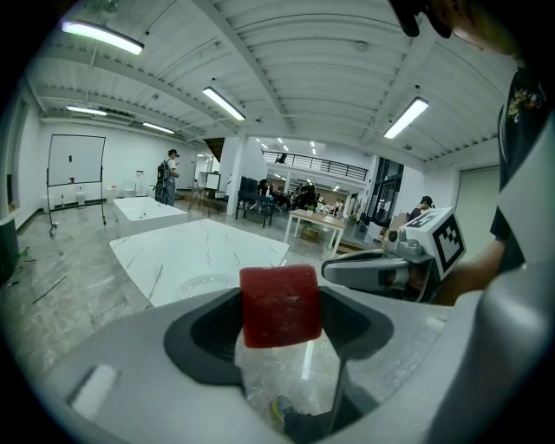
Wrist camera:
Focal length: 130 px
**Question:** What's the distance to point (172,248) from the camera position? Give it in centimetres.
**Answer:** about 49.7 cm

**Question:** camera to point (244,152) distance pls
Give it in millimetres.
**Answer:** about 3864 mm

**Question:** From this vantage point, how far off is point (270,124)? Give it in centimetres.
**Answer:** about 316.8 cm

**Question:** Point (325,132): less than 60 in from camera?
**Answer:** nope

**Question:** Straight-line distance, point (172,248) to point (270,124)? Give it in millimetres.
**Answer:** about 3943 mm

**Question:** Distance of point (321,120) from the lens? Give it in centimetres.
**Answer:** about 254.1 cm

